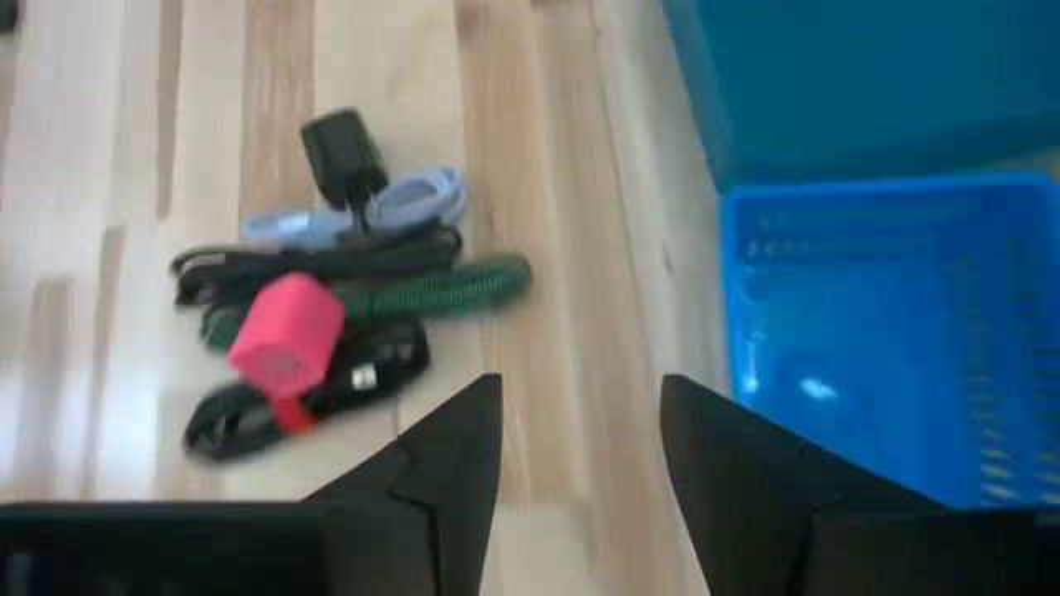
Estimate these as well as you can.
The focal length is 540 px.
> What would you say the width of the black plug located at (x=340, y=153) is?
about 0.033 metres
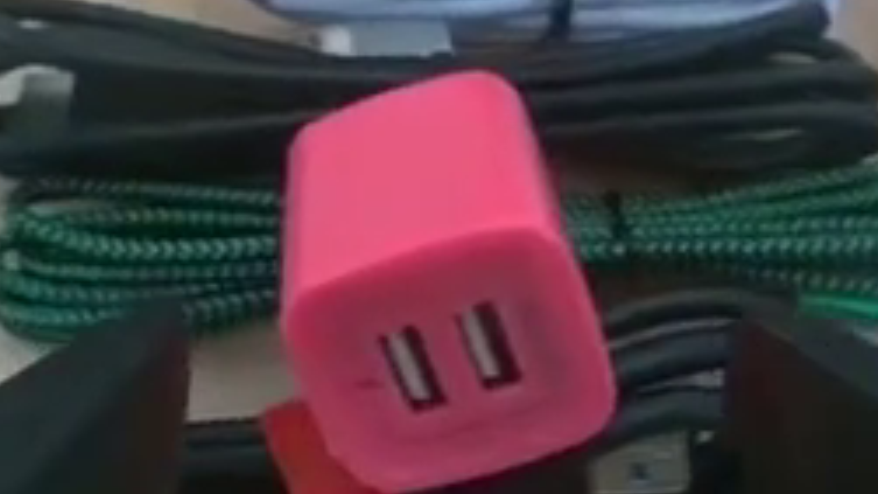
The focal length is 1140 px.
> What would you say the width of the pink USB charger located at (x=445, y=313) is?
about 0.032 metres
